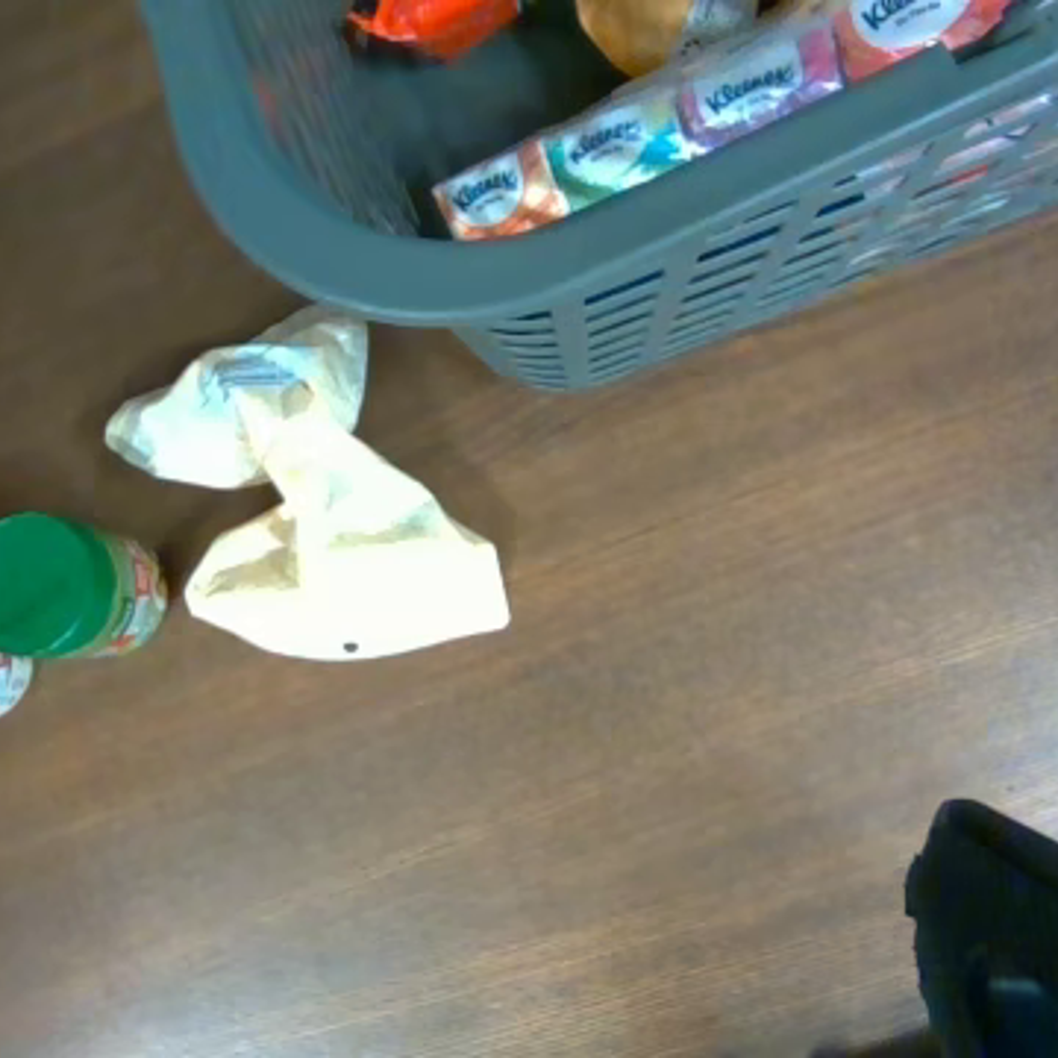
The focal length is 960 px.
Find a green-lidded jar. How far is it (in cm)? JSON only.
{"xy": [60, 583], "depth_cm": 42.8}
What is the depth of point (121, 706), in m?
0.505
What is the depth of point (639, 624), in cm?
45.8
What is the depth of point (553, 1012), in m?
0.445
